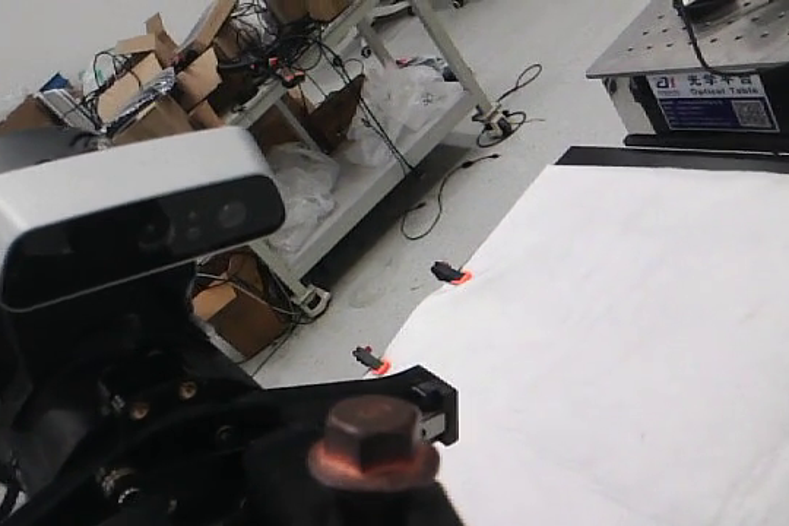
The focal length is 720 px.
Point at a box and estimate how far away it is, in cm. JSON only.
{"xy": [238, 317], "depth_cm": 258.6}
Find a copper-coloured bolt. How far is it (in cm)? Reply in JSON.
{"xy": [371, 449], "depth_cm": 9.8}
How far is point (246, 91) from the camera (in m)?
2.364
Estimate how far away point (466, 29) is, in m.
3.510
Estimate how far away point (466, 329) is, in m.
0.679
